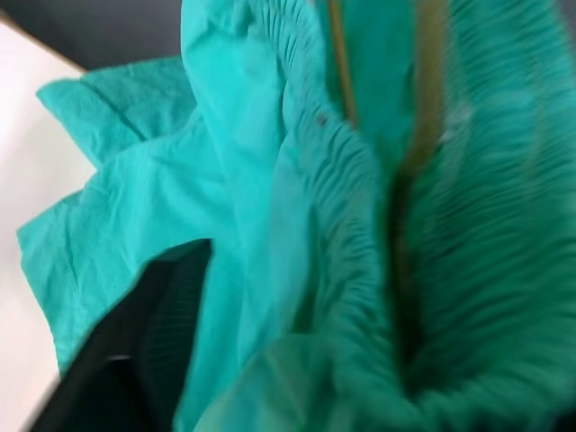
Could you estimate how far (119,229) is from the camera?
198mm

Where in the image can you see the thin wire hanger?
[339,64]

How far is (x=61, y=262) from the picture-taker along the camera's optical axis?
20.5 cm

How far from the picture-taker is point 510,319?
6.2cm

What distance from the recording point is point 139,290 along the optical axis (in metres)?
0.07

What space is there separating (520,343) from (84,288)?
0.691 feet

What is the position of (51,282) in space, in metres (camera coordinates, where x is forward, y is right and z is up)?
(0.204, -0.135, -0.039)

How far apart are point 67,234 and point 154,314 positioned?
0.18 m

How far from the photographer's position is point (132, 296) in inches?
2.79

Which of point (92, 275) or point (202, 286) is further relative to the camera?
point (92, 275)

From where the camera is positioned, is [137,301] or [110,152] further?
[110,152]

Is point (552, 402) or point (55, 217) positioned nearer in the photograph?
point (552, 402)

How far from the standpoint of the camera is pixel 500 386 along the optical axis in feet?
0.18

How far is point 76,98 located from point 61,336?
0.514 feet

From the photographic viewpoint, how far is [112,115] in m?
0.23

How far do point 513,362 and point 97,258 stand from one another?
0.670 feet

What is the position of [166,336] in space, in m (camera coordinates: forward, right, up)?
(0.069, -0.023, -0.024)

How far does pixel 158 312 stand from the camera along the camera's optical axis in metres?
0.07
